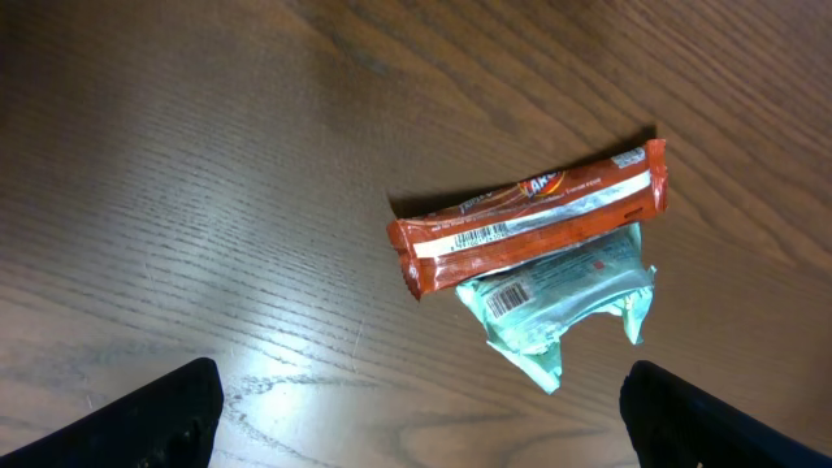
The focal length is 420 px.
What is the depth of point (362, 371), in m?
0.276
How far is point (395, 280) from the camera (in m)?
0.261
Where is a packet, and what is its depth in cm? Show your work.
Position in the image: (529, 300)
Edge pixels: (489, 343), (653, 287)
Apparent size = sqrt((653 - 489)^2 + (343 - 287)^2) = 173 px
True size: about 10.1 cm
Depth = focal length * true size / apparent size = 420 * 10.1 / 173 = 24.5 cm
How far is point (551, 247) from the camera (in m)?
0.243
